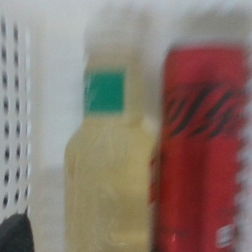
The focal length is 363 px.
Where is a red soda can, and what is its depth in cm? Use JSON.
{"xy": [200, 161], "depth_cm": 22.3}
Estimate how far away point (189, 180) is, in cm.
22.5
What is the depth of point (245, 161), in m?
0.28
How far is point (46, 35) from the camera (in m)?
0.27
